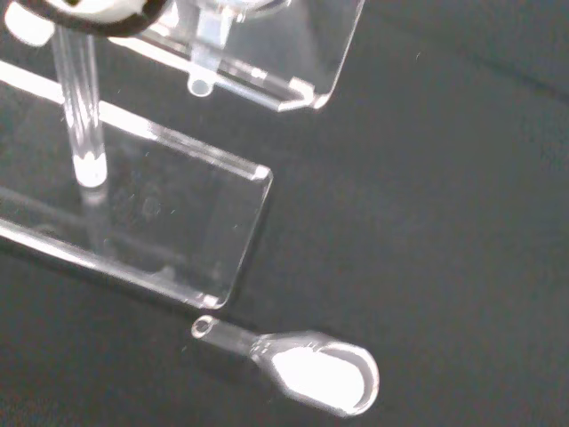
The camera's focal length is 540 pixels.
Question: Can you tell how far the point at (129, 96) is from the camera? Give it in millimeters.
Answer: 355 mm, roughly.

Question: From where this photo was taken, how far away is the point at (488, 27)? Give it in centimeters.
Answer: Close to 46.9 cm.

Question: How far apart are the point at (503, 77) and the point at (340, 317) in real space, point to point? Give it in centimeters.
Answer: They're about 25.6 cm apart.

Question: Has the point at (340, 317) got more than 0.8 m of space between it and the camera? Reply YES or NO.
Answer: NO

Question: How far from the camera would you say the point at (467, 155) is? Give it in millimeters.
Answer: It's 406 mm away.

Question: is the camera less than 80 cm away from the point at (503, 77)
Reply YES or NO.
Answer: YES

